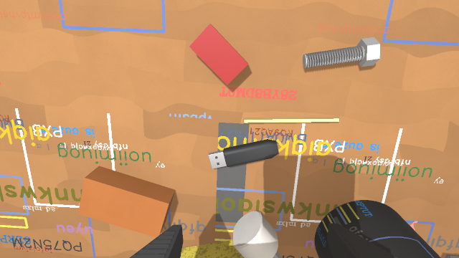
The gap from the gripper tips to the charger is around 61 mm.
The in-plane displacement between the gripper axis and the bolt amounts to 71 mm to the right and 83 mm up.
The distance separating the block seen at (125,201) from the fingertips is 113 mm.
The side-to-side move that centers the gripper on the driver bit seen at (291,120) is 32 mm to the right.
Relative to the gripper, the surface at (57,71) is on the left.
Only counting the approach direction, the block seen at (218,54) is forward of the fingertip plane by 66 mm.
